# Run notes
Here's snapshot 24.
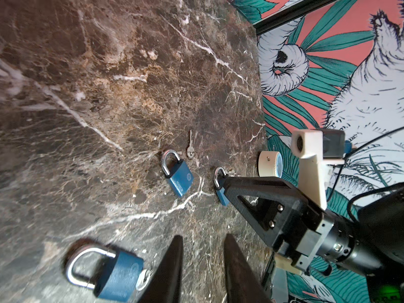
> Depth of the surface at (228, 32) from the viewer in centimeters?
40.1 cm.
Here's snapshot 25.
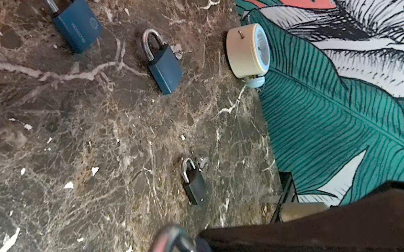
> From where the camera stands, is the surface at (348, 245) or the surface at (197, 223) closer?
The surface at (348, 245).
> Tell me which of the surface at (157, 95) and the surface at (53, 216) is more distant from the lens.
The surface at (157, 95).
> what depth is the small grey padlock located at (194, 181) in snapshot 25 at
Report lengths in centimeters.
39.7 cm.
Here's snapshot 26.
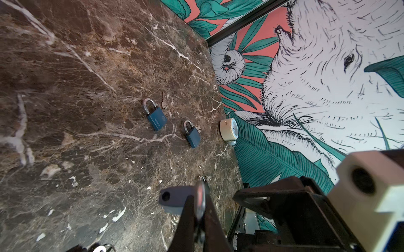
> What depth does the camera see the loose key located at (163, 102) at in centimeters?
33.5 cm.
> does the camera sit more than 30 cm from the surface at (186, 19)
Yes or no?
Yes.
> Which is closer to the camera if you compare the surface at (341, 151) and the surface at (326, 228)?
The surface at (326, 228).
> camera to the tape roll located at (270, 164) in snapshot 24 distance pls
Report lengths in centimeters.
48.9 cm.
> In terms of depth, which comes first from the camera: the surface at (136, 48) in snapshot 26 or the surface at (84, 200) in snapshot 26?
The surface at (84, 200) in snapshot 26.
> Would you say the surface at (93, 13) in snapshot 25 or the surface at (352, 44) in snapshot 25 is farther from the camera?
The surface at (352, 44) in snapshot 25.
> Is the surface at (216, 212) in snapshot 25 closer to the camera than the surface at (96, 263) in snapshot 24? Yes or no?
No.
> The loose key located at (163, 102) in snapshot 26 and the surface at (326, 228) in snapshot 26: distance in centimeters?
31.6 cm.
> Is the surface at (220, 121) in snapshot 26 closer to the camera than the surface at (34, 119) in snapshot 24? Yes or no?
No.
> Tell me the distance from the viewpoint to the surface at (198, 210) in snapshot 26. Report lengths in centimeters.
7.5 cm.
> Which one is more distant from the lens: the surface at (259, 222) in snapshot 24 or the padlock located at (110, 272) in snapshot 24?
The surface at (259, 222) in snapshot 24.
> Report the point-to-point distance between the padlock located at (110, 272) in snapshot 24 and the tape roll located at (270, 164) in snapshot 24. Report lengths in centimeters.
43.7 cm.
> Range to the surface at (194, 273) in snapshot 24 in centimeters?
27.6 cm.
